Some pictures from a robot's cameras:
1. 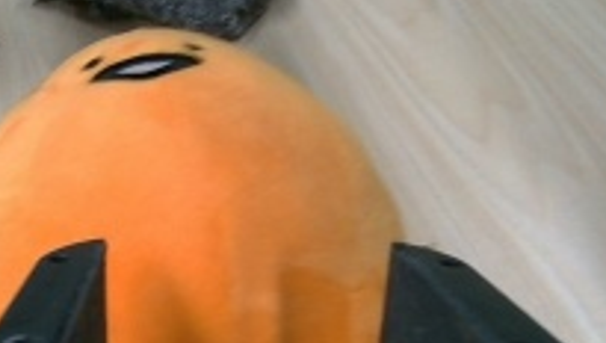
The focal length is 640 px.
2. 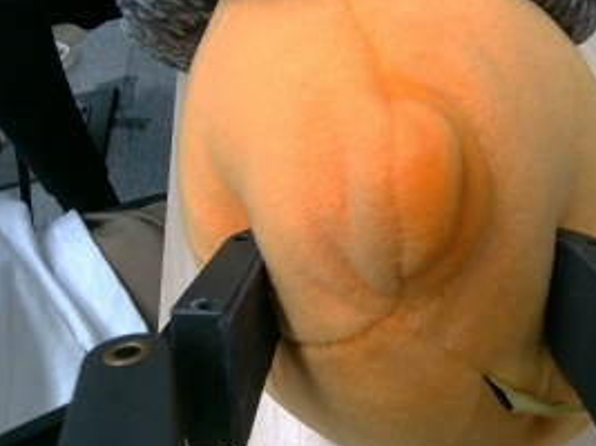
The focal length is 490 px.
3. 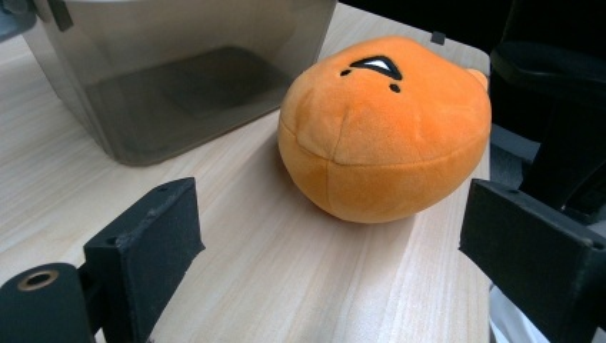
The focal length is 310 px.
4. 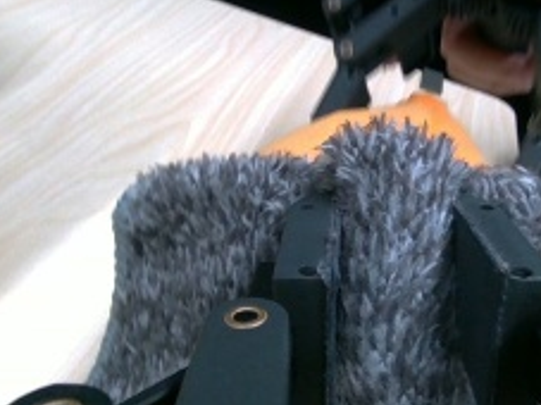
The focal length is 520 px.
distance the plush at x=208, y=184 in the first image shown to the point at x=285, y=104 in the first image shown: 3.8 cm
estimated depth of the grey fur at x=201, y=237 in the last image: 11.7 cm
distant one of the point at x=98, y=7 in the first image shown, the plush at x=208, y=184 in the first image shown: The point at x=98, y=7 in the first image shown
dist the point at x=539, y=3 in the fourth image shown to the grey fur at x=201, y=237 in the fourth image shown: 15.2 cm
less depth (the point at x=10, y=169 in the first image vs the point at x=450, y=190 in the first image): The point at x=10, y=169 in the first image
